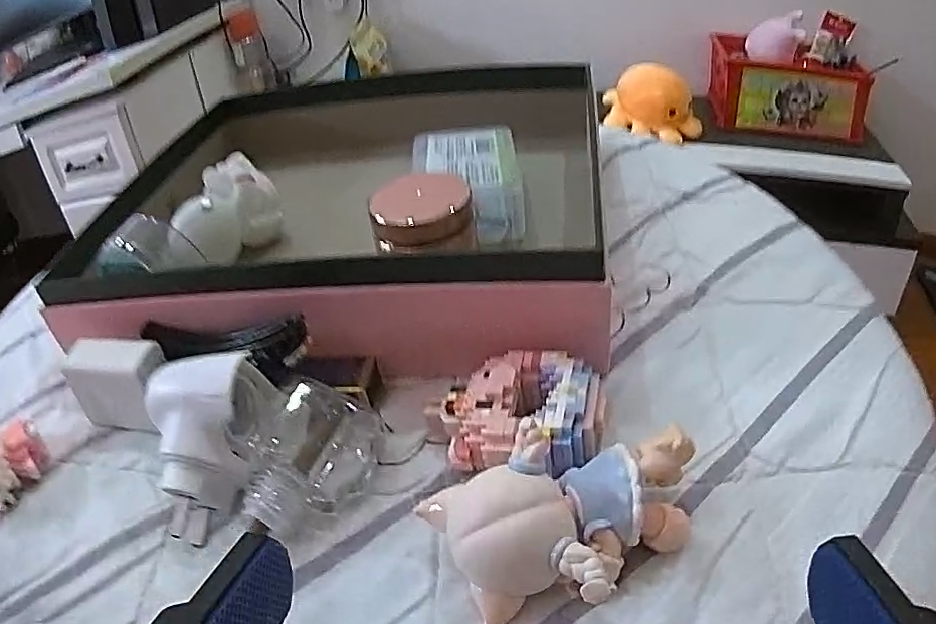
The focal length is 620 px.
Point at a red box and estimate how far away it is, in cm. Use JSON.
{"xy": [794, 100], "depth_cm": 111.0}
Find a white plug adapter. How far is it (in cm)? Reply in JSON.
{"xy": [191, 422], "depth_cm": 19.4}
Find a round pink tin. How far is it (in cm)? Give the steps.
Position in the image: (422, 211)
Edges: (371, 225), (471, 194)
Size in pixels = √((471 - 371)² + (225 - 194)²) = 105 px
Physical size ≈ 4.4 cm
Depth = focal length × physical size / size in pixels = 620 × 4.4 / 105 = 26.0 cm
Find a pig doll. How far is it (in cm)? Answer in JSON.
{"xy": [558, 517], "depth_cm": 17.2}
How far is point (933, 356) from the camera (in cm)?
124.6
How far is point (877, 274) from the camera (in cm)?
116.6
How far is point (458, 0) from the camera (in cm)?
121.4
